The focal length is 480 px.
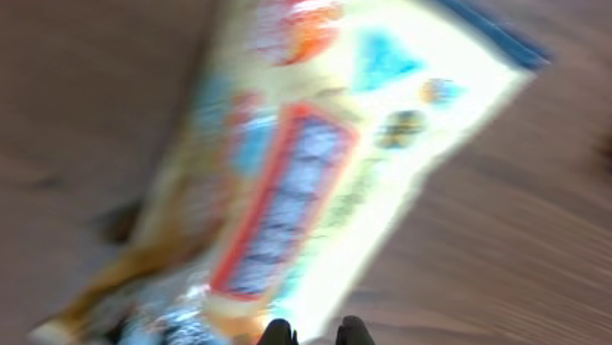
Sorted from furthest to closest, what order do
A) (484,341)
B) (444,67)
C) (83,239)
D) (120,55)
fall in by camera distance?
1. (484,341)
2. (83,239)
3. (120,55)
4. (444,67)

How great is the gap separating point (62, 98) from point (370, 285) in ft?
0.596

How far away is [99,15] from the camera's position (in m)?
0.215

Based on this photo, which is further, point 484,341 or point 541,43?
point 484,341

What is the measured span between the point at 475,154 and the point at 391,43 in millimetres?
85

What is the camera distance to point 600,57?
0.738 feet

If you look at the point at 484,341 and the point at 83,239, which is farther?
the point at 484,341

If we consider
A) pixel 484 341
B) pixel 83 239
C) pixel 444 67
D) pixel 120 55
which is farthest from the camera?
pixel 484 341

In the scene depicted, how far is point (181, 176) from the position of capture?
0.240m

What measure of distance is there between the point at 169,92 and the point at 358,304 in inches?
5.89

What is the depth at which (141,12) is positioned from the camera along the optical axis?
0.215 metres

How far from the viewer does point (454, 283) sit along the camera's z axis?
26.2 cm

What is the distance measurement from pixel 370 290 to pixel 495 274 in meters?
0.069

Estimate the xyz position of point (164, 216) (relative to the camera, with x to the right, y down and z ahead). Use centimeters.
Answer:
(-7.2, 2.3, 24.5)

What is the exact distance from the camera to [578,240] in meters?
0.256

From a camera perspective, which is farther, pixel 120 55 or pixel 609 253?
pixel 609 253

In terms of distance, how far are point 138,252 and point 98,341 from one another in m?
0.063

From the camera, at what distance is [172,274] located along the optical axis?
9.54 inches

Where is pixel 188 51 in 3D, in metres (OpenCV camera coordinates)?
(-0.054, -0.056, 0.220)

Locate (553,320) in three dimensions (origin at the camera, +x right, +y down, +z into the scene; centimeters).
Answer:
(14.1, 8.4, 27.2)

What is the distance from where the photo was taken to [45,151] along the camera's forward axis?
0.234m

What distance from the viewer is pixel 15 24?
0.215 metres

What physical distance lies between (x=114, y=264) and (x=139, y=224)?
28mm
